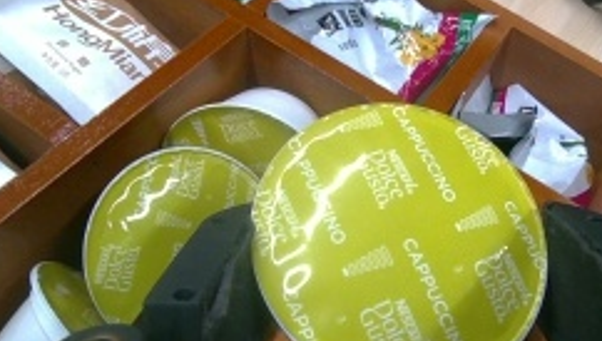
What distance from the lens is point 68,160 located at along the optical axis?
0.439ft

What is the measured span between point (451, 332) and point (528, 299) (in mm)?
14

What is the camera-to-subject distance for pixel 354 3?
19.3cm

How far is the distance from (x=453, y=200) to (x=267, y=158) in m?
0.072

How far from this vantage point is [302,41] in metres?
0.167

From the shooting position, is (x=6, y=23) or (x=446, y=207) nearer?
(x=446, y=207)

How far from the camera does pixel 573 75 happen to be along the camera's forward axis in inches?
7.02

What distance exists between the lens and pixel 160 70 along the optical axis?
154 mm

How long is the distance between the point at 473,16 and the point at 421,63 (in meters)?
0.027

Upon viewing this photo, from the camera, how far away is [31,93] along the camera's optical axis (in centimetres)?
14.5

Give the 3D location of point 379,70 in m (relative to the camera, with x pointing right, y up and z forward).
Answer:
(0.027, 0.033, 0.183)

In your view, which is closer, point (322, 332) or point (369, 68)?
point (322, 332)

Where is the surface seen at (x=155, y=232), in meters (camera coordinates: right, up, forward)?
(-0.035, -0.015, 0.134)

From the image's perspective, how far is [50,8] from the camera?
0.567 ft

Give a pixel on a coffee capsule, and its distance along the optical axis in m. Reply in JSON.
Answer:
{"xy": [396, 247], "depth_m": 0.088}

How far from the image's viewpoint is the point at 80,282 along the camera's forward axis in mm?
143

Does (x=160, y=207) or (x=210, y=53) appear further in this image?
(x=210, y=53)

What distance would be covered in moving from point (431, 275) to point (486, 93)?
13.0 cm
